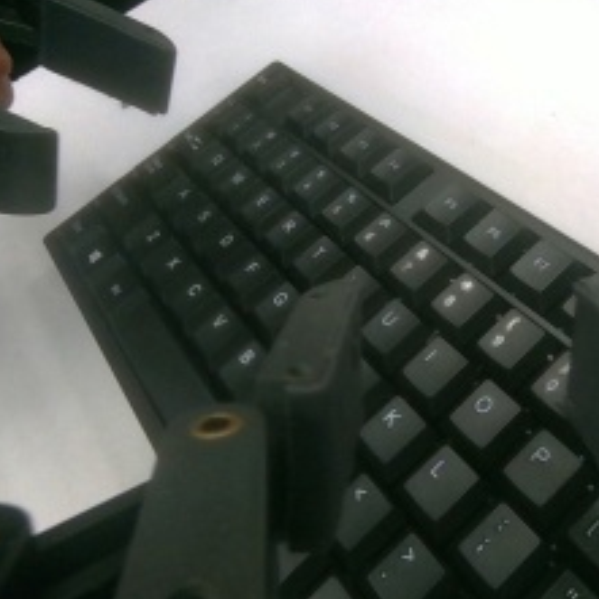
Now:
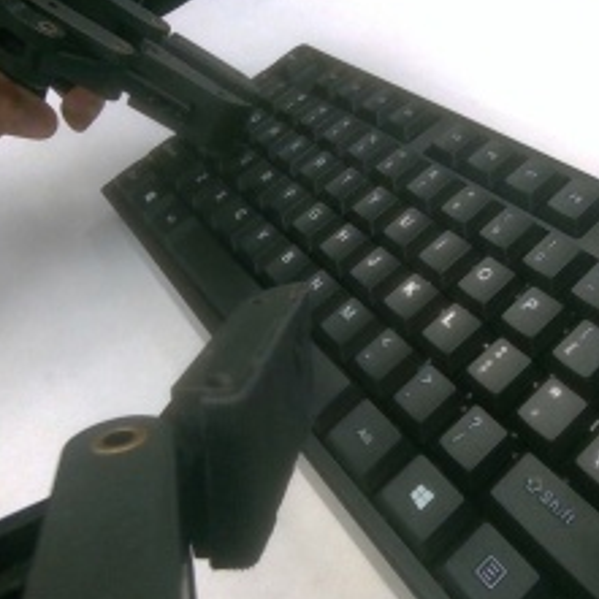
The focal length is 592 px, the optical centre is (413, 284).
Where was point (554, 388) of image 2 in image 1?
[570, 589]
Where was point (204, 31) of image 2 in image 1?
[172, 33]
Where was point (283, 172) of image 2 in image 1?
[246, 235]
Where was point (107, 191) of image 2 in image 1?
[49, 242]
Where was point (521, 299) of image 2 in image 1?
[529, 447]
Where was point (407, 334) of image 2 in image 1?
[387, 480]
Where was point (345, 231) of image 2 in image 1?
hidden
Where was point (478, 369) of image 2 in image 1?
[473, 549]
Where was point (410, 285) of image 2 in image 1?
[391, 413]
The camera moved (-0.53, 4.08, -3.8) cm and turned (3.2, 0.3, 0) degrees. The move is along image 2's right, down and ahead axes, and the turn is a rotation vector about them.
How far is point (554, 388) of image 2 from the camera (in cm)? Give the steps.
Match in image 1: (570, 589)
Lens distortion: small
Without the rotation = (570, 589) rotated by (-3.2, -0.3, 0) degrees = (572, 632)
Disparity in y = 632 − 388 = 244 px
Pixels from centre = 632 − 284 = 348 px
Depth = (focal length × move down − pixels from centre × move ahead) / disparity = (592 × 4.08 − 348 × (-3.8)) / 244 = (2415.36 − (-1322.4)) / 244 = 3737.76 / 244 = 15.3 cm
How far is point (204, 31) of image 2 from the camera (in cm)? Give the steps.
Match in image 1: (172, 33)
Lens distortion: small
Without the rotation = (172, 33) rotated by (-3.2, -0.3, 0) degrees = (174, 71)
Disparity in y = 71 − 31 = 40 px
Pixels from centre = 71 − 284 = -213 px
Depth = (focal length × move down − pixels from centre × move ahead) / disparity = (592 × 4.08 − (-213) × (-3.8)) / 40 = (2415.36 − 809.4) / 40 = 1605.96 / 40 = 40.1 cm
